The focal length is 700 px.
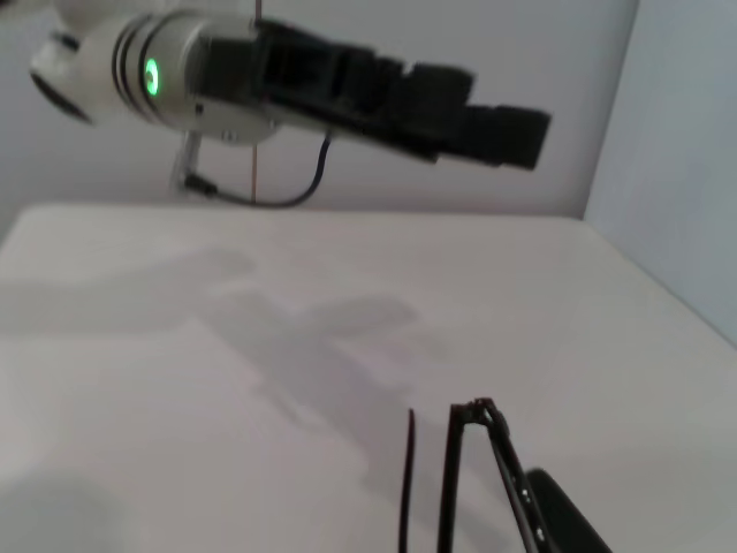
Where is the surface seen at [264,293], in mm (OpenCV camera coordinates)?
(-84, 11, 525)

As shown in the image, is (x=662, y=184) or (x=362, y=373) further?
(x=662, y=184)

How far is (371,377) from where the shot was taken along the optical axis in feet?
1.471

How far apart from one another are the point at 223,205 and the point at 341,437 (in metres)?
0.361

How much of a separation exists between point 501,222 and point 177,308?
1.128 ft

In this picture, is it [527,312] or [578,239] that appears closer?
[527,312]

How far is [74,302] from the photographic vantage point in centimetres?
49.0

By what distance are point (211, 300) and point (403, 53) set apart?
12.34 inches

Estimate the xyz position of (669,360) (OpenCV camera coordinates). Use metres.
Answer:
(0.213, 0.059, 0.510)

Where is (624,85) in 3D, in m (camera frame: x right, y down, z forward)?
(0.242, -0.187, 0.685)

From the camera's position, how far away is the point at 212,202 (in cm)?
70.0

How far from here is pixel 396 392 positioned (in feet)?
1.440

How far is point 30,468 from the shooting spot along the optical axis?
0.345 m

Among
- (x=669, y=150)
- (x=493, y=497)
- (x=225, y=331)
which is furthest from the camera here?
(x=669, y=150)

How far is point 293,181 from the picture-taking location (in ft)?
2.336

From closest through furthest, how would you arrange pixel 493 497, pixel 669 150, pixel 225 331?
pixel 493 497, pixel 225 331, pixel 669 150

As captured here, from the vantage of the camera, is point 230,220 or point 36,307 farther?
point 230,220

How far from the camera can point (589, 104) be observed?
2.340 feet

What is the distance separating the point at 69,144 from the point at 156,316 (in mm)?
271

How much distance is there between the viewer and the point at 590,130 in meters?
0.724

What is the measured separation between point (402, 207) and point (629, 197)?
0.226 meters

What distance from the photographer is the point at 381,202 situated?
0.739 metres

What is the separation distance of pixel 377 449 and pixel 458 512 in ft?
0.187
